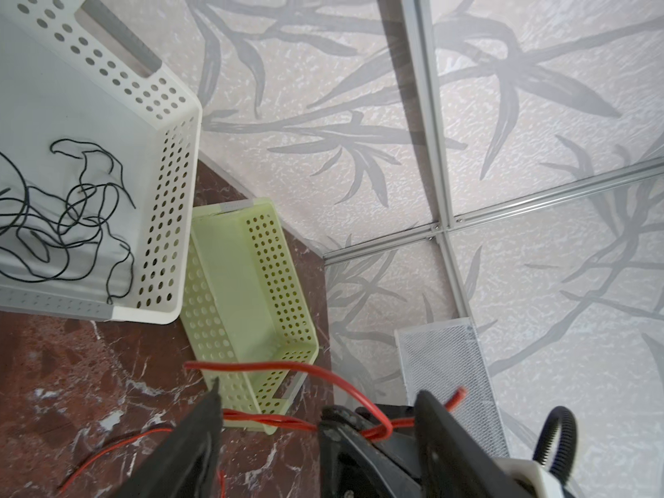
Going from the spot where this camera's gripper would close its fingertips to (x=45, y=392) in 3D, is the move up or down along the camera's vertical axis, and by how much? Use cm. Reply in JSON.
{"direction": "down", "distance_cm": 6.8}

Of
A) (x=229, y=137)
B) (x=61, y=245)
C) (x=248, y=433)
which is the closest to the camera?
(x=61, y=245)

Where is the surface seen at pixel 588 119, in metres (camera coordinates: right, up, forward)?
(0.490, 0.233, 0.561)

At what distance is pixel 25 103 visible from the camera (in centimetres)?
26.1

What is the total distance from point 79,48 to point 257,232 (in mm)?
324

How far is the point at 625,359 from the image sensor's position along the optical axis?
613mm

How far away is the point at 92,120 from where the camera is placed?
0.318 meters

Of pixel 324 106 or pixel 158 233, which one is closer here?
pixel 158 233

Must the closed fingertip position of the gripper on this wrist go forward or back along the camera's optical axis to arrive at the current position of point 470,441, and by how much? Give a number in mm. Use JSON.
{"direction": "back", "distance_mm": 22}

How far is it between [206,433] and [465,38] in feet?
1.689

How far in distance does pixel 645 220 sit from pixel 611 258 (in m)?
0.108

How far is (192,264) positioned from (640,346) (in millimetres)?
871

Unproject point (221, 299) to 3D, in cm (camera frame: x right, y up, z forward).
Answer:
(-18.2, -7.7, 44.8)

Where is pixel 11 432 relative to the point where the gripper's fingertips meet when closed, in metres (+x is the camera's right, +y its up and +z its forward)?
(-0.251, -0.087, 0.116)

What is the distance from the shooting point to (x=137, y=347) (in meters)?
0.312

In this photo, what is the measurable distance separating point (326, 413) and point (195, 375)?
11.18 inches

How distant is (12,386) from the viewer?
216mm

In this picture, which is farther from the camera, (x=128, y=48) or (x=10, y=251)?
(x=128, y=48)

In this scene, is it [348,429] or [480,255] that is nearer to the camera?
[348,429]

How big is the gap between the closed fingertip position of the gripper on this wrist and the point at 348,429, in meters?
0.085

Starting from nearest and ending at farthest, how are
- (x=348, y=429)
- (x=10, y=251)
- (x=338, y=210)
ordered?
1. (x=348, y=429)
2. (x=10, y=251)
3. (x=338, y=210)

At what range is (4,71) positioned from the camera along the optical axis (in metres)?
0.250

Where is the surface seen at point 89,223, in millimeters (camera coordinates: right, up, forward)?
(-265, 25, 289)

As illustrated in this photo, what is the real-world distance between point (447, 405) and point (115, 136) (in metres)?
0.448

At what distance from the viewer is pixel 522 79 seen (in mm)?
473

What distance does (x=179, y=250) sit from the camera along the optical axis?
304mm

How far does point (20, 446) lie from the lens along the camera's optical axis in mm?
213
